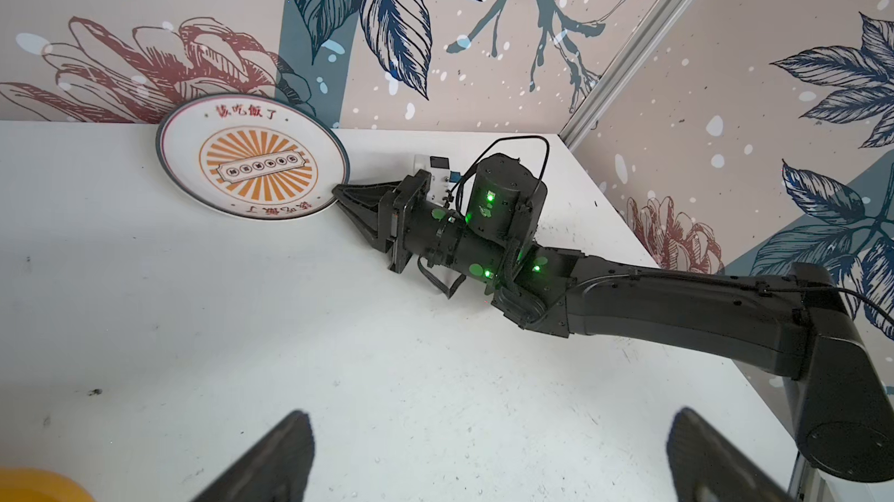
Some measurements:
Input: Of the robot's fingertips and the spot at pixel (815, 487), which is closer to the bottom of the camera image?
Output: the spot at pixel (815, 487)
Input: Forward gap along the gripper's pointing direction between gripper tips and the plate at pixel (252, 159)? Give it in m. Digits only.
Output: 0.348
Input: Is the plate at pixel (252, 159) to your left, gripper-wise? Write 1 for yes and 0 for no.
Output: 1
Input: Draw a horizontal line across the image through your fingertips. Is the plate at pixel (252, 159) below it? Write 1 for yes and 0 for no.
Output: 0
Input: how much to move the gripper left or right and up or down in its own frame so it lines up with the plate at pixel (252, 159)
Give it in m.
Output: 0.265 to the left and 0.051 down
